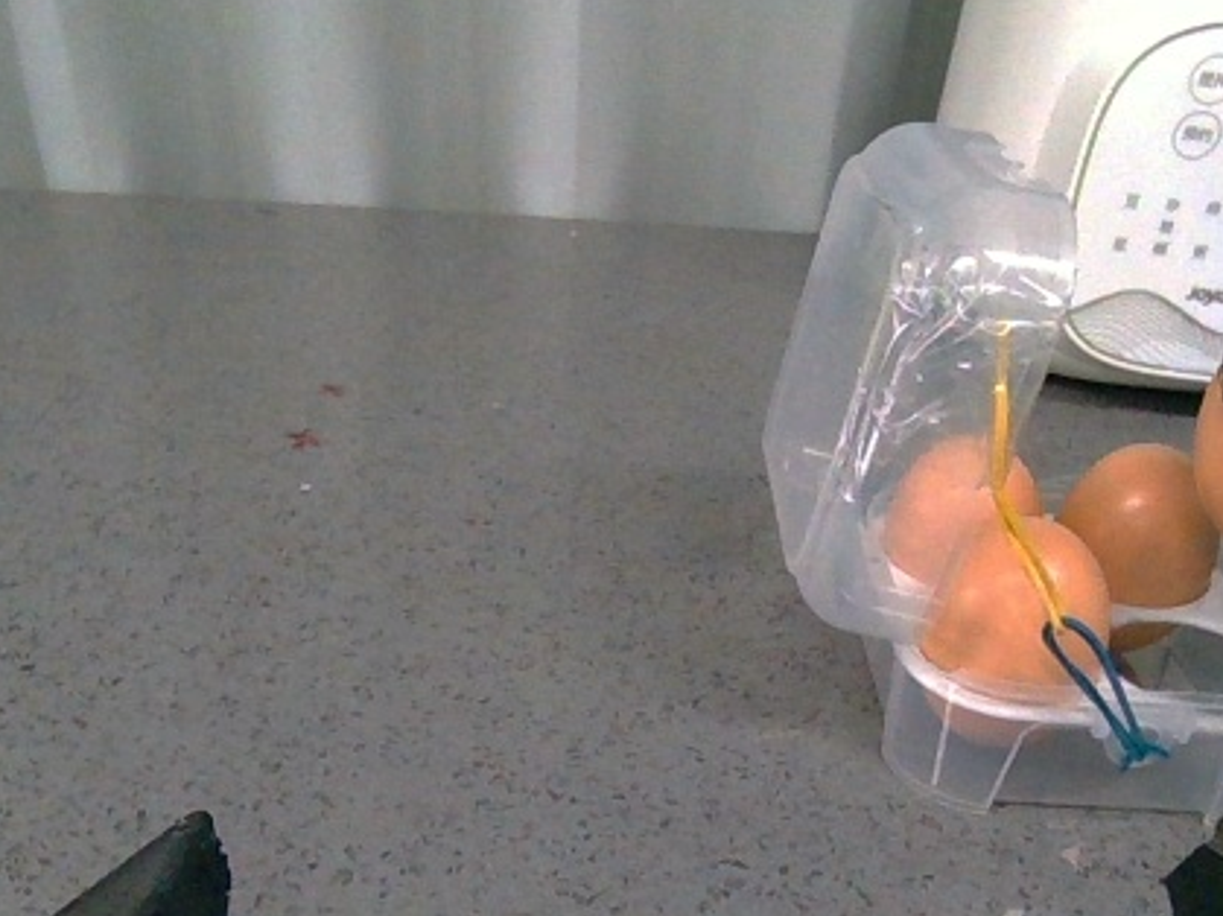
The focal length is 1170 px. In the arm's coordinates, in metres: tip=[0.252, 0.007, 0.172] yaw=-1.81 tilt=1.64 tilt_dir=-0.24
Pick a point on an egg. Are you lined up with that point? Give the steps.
Egg: at (1133, 509)
Going straight down, the gripper lands: below the image
Error right in the image ≈ 0.125 m
Error up in the image ≈ 0.187 m
Image right, in the arm's axes = (cos(yaw), sin(yaw)) = (cos(-1.81), sin(-1.81)) = (-0.237, -0.972)
Image up, in the arm's axes = (-sin(yaw), cos(yaw)) = (0.972, -0.237)
Move = error right × image right + error up × image up = 0.125 × (-0.237, -0.972) + 0.187 × (0.972, -0.237) = (0.152, -0.166) m
Goal = tip + move = (0.252, 0.007) + (0.152, -0.166) = (0.404, -0.159) m
Distance to move = √(0.152² + (-0.166)²) = 0.225 m
Lined up (within 0.02 m)? 0.225 ≥ 0.02, so no
